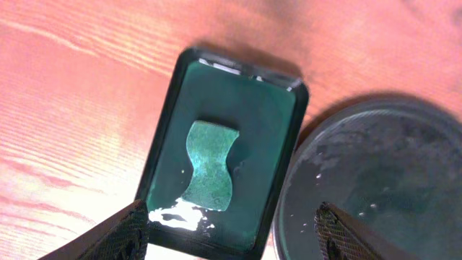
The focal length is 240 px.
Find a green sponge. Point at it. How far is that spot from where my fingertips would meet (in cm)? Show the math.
Where the fingertips would meet: at (230, 213), depth ≈ 9.5 cm
Green sponge: at (211, 138), depth ≈ 32.4 cm
Ahead = object depth - fingertip depth = 32.4 - 9.5 = 22.9 cm
Right of the fingertips ≈ -2.9 cm
Down from the fingertips ≈ -2.3 cm
Distance = √(ahead² + right² + down²) = √(22.9² + (-2.9)² + (-2.3)²) = 23.2 cm
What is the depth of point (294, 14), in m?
0.364
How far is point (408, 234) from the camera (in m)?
0.362
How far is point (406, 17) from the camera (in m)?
0.373
